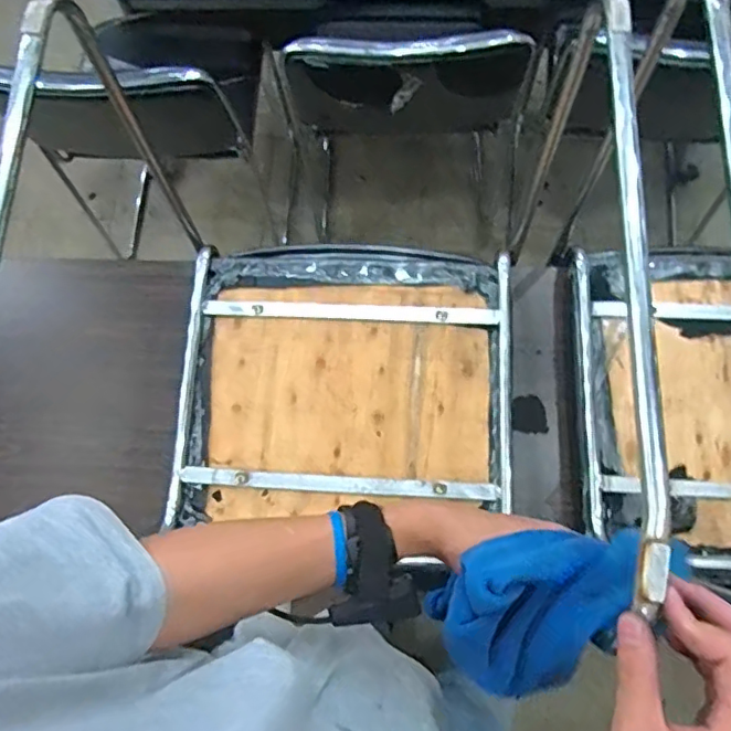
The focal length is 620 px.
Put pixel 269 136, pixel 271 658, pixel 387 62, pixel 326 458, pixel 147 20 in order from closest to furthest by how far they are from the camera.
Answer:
pixel 271 658 → pixel 326 458 → pixel 387 62 → pixel 147 20 → pixel 269 136

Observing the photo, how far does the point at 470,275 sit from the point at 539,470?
27.4cm

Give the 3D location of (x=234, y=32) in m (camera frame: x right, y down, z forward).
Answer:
(-0.312, -0.796, 1.463)

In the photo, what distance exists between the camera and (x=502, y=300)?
2.689 feet

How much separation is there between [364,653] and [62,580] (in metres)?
0.27

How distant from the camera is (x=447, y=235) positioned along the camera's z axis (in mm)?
1851

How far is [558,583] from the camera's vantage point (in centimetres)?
40.1

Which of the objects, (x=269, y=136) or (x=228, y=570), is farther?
(x=269, y=136)

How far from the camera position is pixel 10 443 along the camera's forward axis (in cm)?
85.8

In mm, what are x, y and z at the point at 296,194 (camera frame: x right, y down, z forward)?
(-197, -490, 1761)

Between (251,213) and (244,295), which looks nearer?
(244,295)

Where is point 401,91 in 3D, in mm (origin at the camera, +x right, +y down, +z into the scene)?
(66, -503, 1121)

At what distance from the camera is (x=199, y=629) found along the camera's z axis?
434 mm

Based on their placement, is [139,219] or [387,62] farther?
[139,219]

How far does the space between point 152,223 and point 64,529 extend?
1.61 metres

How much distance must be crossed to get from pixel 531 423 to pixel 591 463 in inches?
3.93

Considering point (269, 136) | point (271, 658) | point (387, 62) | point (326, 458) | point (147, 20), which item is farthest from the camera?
point (269, 136)

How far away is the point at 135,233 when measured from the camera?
6.000 ft

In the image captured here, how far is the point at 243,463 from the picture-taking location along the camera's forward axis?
791 millimetres

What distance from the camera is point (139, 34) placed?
142.2 cm

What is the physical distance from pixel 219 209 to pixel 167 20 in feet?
1.68

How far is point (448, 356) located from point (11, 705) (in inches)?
23.95

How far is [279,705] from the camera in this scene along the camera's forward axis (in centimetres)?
36.9
